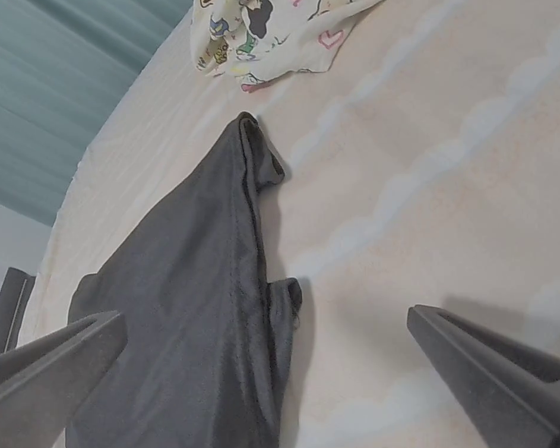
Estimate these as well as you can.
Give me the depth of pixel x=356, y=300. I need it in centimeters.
14 centimeters.
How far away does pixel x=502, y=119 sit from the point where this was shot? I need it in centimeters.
About 11 centimeters from the camera.
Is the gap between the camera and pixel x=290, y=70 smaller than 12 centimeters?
no
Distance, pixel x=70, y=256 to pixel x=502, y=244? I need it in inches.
It's about 30 inches.
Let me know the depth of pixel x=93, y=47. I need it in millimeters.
Maybe 1284 millimeters.
